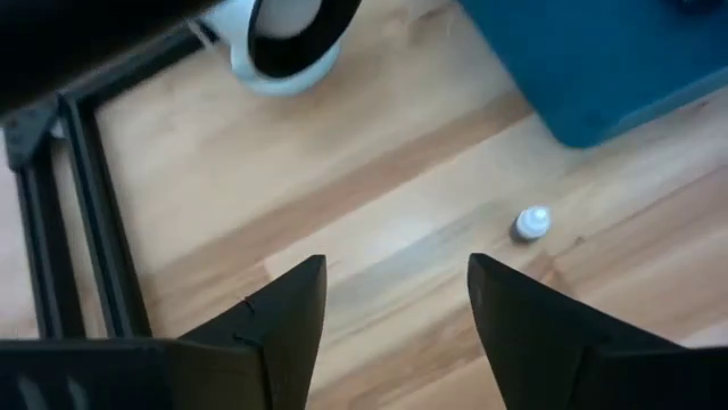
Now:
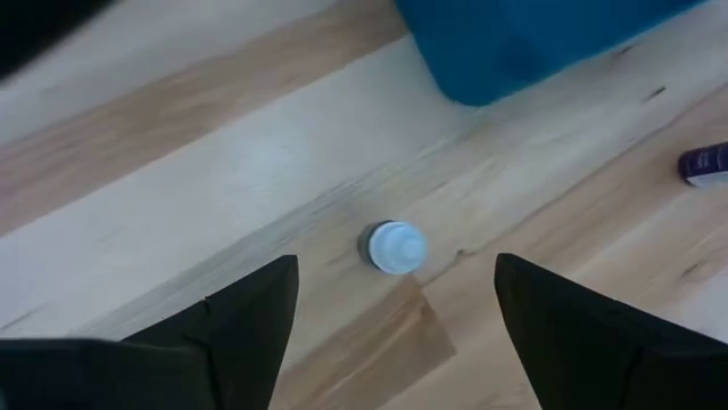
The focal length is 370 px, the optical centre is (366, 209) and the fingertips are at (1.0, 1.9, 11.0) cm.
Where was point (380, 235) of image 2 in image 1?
[523, 214]
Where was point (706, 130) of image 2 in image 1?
out of view
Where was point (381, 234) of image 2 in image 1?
[524, 214]
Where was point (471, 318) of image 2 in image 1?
[591, 280]
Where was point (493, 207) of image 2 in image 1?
[601, 210]
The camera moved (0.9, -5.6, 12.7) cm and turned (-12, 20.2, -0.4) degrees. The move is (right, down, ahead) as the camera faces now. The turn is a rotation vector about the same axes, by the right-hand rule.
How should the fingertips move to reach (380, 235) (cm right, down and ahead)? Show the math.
Match in image 1: (523, 214)
Lens distortion: small
With the camera's turn undone = (523, 214) rotated by (12, -20.2, 0.4) degrees = (385, 138)
Disparity in y = 138 − 235 = -97 px
Pixels from centre = 138 − 209 = -71 px
Depth = (focal length × move down − pixels from centre × move ahead) ÷ disparity = (370 × (-5.6) − (-71) × 12.7) ÷ (-97) = (-2072 − (-901.7)) ÷ (-97) = -1170.3 ÷ (-97) = 12.1 cm
Right of the camera = (x − centre x) × depth ÷ focal length = (380 − 366) × 12.1 ÷ 370 = 0.5 cm
Down from the camera = (y − centre y) × depth ÷ focal length = (235 − 209) × 12.1 ÷ 370 = 0.9 cm
From the fingertips = (right, down, depth) − fingertips = (0.5, 0.9, 12.1) − (1.0, 1.9, 11.0) = (-0.5, -1.0, 1.1) cm
Between the fingers? maybe
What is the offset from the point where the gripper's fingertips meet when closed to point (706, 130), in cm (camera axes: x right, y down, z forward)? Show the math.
Match in image 1: out of view, so can't triangulate
Estimated depth ≈ 19.4 cm
Right of the camera ≈ 18.1 cm
Down from the camera ≈ -4.2 cm
From the fingertips = (right, down, depth) − fingertips = (18.1, -4.2, 19.4) − (1.0, 1.9, 11.0) = (17.1, -6.1, 8.4) cm
Between the fingers? no
